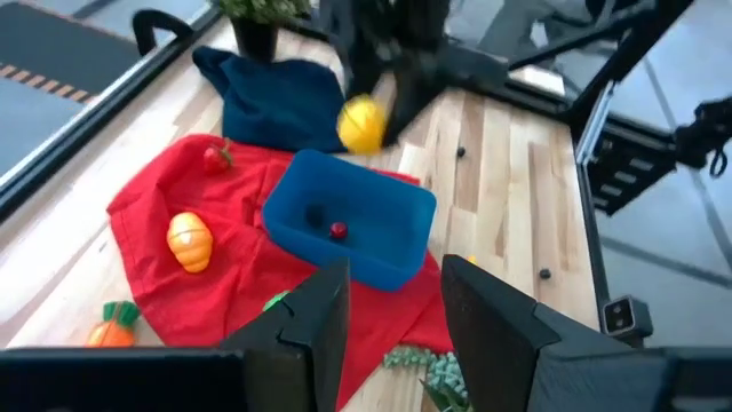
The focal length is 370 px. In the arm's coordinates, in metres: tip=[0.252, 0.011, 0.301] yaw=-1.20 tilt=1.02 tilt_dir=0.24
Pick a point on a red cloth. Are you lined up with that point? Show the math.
Red cloth: pixel (197, 307)
Where the gripper would land if lowered vertically: below the picture
Gap right in the picture ≈ -0.133 m
Gap up in the picture ≈ 0.107 m
Picture right, in the arm's axes = (cos(yaw), sin(yaw)) = (cos(-1.20), sin(-1.20)) = (0.362, -0.932)
Picture up, in the arm's axes = (-sin(yaw), cos(yaw)) = (0.932, 0.362)
Move = gap right · picture right + gap up · picture up = -0.133 · (0.362, -0.932) + 0.107 · (0.932, 0.362) = (0.052, 0.163) m
Goal = tip + move = (0.252, 0.011) + (0.052, 0.163) = (0.304, 0.174) m
Length of the move = √(0.052² + 0.163²) = 0.171 m
Lined up (within 0.02 m)? 0.171 ≥ 0.02, so no
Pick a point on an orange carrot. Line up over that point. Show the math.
Orange carrot: pixel (112, 333)
Where the gripper would land if lowered vertically: below the picture
Gap right in the picture ≈ -0.191 m
Gap up in the picture ≈ 0.064 m
Picture right, in the arm's axes = (cos(yaw), sin(yaw)) = (cos(-1.20), sin(-1.20)) = (0.362, -0.932)
Picture up, in the arm's axes = (-sin(yaw), cos(yaw)) = (0.932, 0.362)
Move = gap right · picture right + gap up · picture up = -0.191 · (0.362, -0.932) + 0.064 · (0.932, 0.362) = (-0.009, 0.201) m
Goal = tip + move = (0.252, 0.011) + (-0.009, 0.201) = (0.243, 0.212) m
Length of the move = √((-0.009)² + 0.201²) = 0.201 m
Lined up before moving (within 0.02 m)? 0.201 ≥ 0.02, so no
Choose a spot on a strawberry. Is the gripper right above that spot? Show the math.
Strawberry: pixel (217, 156)
Where the gripper would land if lowered vertically: below the picture
Gap right in the picture ≈ -0.155 m
Gap up in the picture ≈ 0.303 m
Picture right, in the arm's axes = (cos(yaw), sin(yaw)) = (cos(-1.20), sin(-1.20)) = (0.362, -0.932)
Picture up, in the arm's axes = (-sin(yaw), cos(yaw)) = (0.932, 0.362)
Move = gap right · picture right + gap up · picture up = -0.155 · (0.362, -0.932) + 0.303 · (0.932, 0.362) = (0.226, 0.254) m
Goal = tip + move = (0.252, 0.011) + (0.226, 0.254) = (0.478, 0.265) m
Length of the move = √(0.226² + 0.254²) = 0.340 m
Lined up (within 0.02 m)? 0.340 ≥ 0.02, so no
